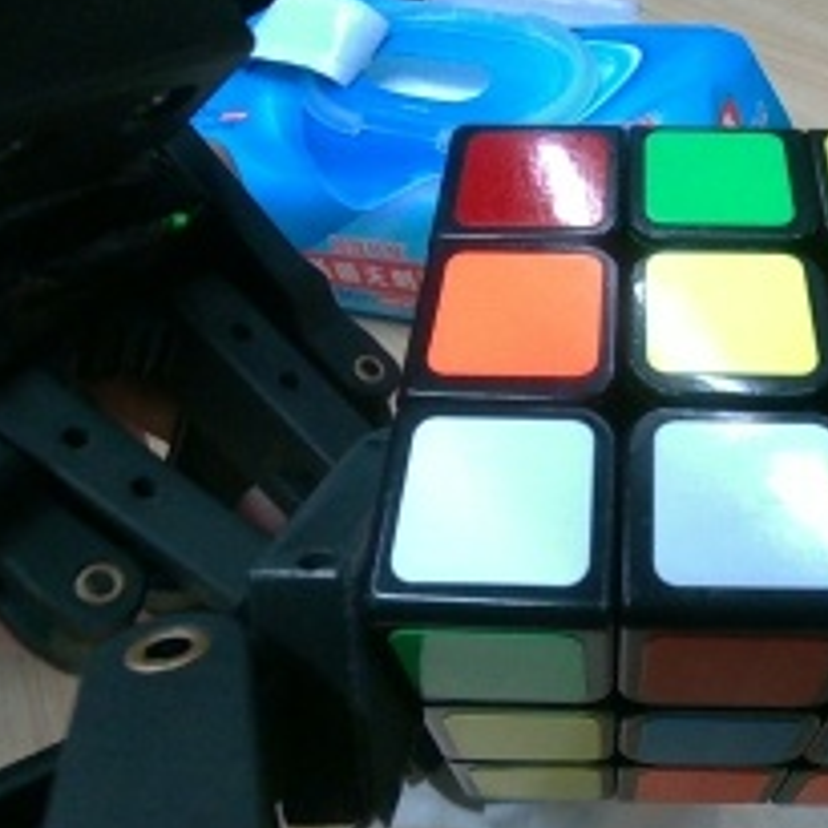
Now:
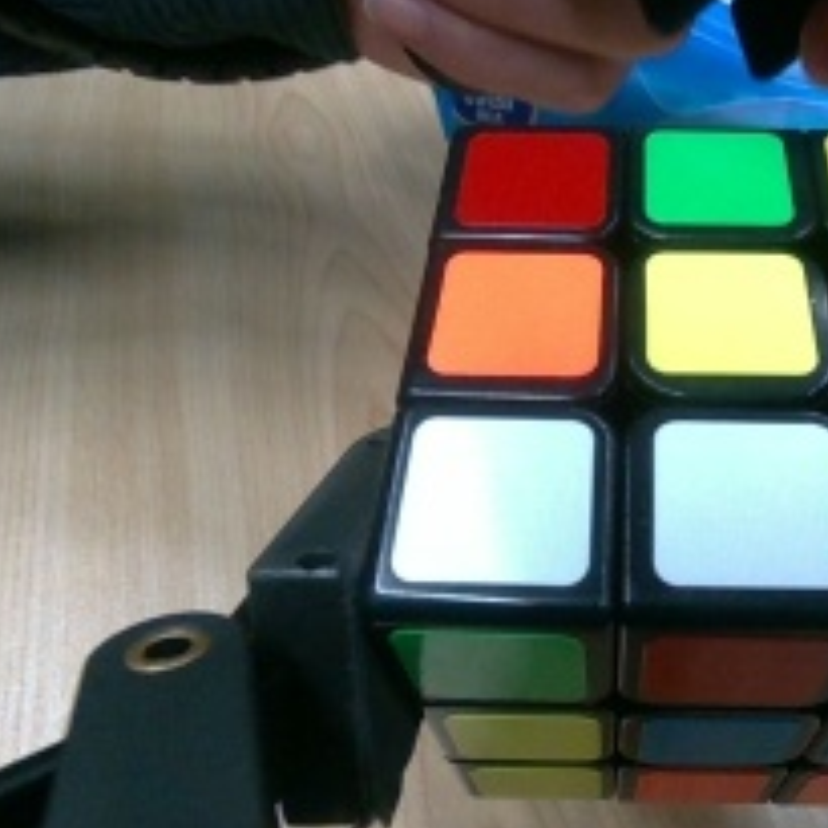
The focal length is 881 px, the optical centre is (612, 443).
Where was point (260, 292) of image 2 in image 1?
hidden
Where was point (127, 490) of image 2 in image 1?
out of view
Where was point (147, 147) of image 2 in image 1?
out of view
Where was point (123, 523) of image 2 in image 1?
out of view
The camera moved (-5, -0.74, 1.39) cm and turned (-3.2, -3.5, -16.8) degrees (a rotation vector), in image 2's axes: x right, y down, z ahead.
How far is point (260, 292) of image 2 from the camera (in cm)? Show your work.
Match in image 1: hidden, so can't triangulate
Depth by eye ≈ 25.0 cm
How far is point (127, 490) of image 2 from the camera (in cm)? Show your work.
Match in image 1: out of view, so can't triangulate
Depth by eye ≈ 20.0 cm
